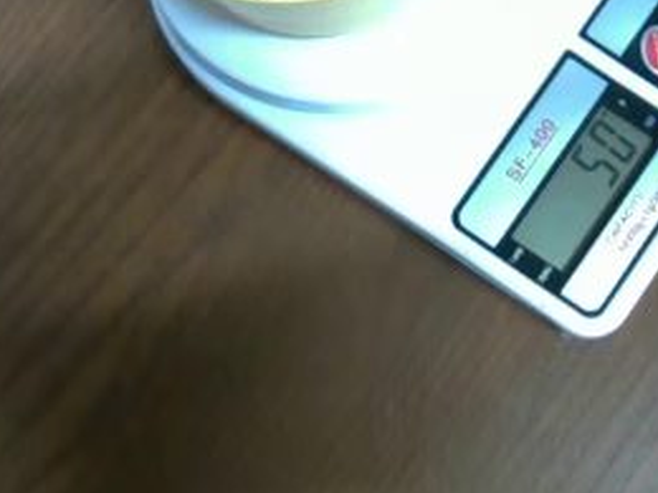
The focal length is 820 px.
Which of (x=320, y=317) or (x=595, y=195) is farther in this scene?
(x=320, y=317)

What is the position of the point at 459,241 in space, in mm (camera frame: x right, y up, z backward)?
(41, 1, -255)

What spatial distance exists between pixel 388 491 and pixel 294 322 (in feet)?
0.211

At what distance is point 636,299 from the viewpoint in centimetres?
25.7

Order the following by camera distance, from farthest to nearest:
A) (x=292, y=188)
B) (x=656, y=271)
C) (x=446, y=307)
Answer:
1. (x=292, y=188)
2. (x=446, y=307)
3. (x=656, y=271)

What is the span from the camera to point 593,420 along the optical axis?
251 millimetres

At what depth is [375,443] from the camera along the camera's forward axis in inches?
10.33

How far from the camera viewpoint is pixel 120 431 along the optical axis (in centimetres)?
28.1

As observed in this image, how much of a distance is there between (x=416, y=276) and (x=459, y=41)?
7.6 centimetres

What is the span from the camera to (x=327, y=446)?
26.5 cm

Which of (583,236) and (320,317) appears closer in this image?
(583,236)

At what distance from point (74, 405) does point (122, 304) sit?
1.52 inches

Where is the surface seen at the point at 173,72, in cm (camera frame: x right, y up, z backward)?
(-5.6, 6.3, -31.1)

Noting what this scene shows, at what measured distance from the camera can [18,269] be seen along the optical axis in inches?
11.96

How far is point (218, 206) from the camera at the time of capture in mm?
294

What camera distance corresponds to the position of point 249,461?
26.9 cm

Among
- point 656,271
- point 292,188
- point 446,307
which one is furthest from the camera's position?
point 292,188

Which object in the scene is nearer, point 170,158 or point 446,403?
point 446,403

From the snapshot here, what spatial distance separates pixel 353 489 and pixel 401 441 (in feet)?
0.072

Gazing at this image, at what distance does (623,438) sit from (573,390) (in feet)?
0.070

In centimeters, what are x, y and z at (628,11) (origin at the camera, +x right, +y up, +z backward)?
(9.6, 7.5, -26.2)

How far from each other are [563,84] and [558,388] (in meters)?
0.096

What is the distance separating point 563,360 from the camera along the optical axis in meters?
0.257
